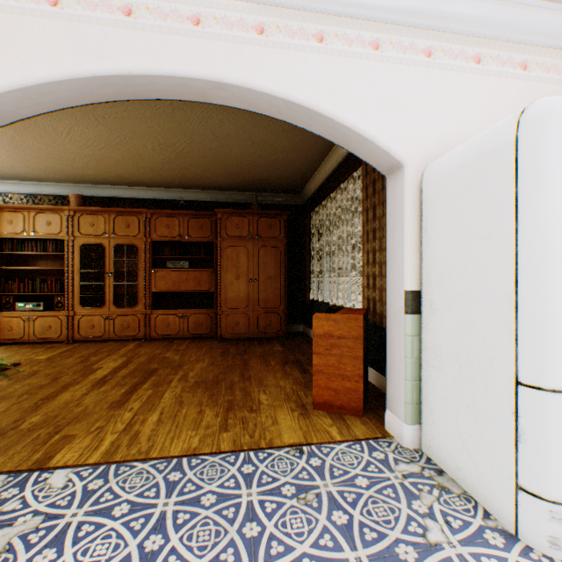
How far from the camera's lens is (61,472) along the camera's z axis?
1740 millimetres

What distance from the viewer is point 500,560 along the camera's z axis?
1193 mm

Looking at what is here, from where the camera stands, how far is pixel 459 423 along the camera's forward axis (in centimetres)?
163

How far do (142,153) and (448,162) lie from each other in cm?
439

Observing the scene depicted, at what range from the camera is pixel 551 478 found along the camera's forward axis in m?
1.21

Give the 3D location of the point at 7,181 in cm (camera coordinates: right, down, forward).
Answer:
(-550, -200, 565)

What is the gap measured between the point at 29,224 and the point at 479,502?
23.6 ft

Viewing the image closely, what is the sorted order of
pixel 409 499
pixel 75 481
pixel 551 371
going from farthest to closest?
pixel 75 481, pixel 409 499, pixel 551 371

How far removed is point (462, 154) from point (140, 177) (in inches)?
219

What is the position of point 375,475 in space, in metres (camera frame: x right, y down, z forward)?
(0.58, 1.19, 1.72)

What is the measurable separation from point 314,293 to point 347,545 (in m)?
5.07

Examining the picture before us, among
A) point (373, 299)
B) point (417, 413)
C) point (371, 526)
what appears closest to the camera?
point (371, 526)

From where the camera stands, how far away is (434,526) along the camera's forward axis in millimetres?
1360

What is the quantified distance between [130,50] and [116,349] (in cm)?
455

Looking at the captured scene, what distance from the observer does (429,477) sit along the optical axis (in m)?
1.70

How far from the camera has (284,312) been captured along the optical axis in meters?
5.69

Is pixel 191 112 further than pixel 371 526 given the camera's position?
Yes

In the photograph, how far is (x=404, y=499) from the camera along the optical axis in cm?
153

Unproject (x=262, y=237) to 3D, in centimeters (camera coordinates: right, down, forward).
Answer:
(-38, -87, 562)

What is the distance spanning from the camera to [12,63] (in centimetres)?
162

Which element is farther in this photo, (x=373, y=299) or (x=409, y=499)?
(x=373, y=299)

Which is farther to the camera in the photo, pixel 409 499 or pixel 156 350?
pixel 156 350

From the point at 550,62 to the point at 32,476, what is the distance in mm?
4640
